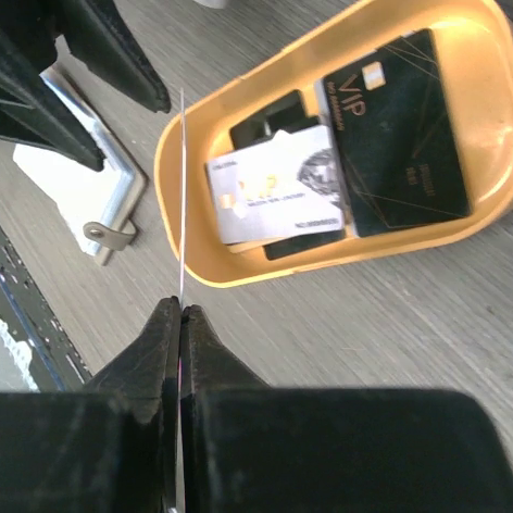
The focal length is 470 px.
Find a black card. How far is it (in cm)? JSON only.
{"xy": [384, 94], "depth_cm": 22.0}
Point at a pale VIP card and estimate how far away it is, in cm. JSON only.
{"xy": [275, 182], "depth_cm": 26.1}
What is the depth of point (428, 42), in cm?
20.3
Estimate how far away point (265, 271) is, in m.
0.275
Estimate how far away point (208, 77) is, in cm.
30.1
